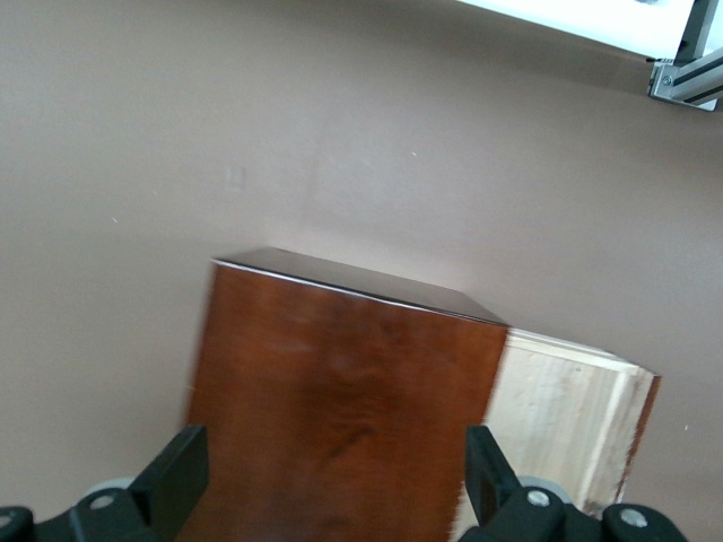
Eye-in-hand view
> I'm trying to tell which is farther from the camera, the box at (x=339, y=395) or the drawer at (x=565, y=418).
the drawer
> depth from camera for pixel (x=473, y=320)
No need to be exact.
approximately 37 cm
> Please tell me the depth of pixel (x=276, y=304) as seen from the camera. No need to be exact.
approximately 37 cm
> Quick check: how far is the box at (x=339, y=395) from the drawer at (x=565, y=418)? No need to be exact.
approximately 27 cm
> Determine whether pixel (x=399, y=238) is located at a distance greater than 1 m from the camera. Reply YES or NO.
NO
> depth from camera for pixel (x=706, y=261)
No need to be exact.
approximately 58 cm
